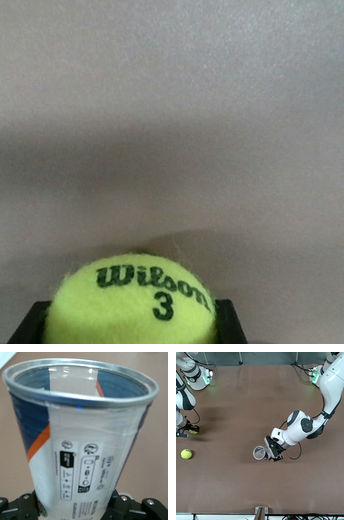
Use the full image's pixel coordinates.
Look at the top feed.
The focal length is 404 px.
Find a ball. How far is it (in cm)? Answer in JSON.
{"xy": [132, 319], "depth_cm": 12.2}
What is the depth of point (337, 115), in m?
0.157
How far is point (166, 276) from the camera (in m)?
0.136
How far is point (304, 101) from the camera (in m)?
0.156
